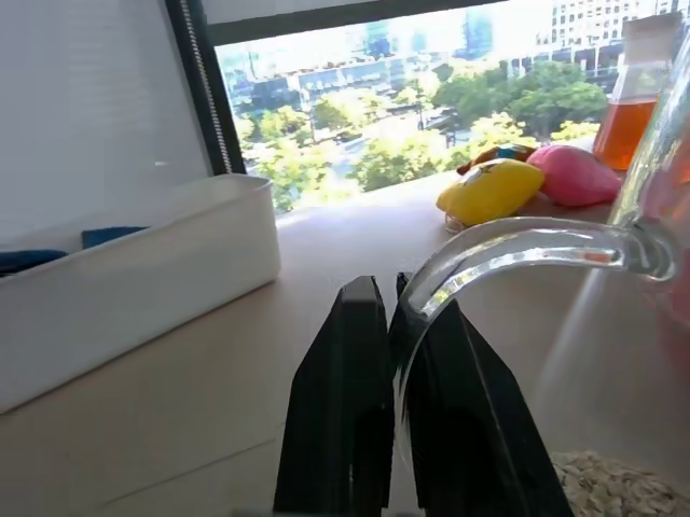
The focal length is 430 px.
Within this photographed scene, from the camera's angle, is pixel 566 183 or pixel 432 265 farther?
pixel 566 183

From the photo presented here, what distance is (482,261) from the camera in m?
0.076

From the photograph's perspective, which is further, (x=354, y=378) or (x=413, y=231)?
(x=413, y=231)

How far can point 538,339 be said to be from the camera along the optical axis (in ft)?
0.929

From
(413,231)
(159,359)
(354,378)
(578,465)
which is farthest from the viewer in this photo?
(413,231)

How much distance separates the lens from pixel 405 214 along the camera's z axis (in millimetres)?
545

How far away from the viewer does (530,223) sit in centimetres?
7.7

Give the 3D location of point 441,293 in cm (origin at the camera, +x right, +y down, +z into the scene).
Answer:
(1.7, 0.6, 7.6)

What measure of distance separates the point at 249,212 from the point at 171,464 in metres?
0.215

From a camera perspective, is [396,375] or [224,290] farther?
[224,290]

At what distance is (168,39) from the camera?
600mm

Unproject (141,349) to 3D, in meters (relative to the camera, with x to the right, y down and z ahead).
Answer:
(-0.176, 0.077, 0.361)

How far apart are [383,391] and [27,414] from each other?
35.4cm

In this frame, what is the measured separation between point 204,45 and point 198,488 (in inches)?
23.17

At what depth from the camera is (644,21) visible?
17.69 inches

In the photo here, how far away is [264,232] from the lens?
1.325ft

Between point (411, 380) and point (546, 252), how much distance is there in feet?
0.108

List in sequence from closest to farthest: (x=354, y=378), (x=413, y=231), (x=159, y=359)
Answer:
1. (x=354, y=378)
2. (x=159, y=359)
3. (x=413, y=231)

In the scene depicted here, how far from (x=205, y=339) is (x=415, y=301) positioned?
32.0 cm

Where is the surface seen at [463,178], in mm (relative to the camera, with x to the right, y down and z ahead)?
(124, -88, 461)

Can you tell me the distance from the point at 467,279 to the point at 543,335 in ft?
0.788

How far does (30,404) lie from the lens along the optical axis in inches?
12.45

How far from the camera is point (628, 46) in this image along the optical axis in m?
0.483
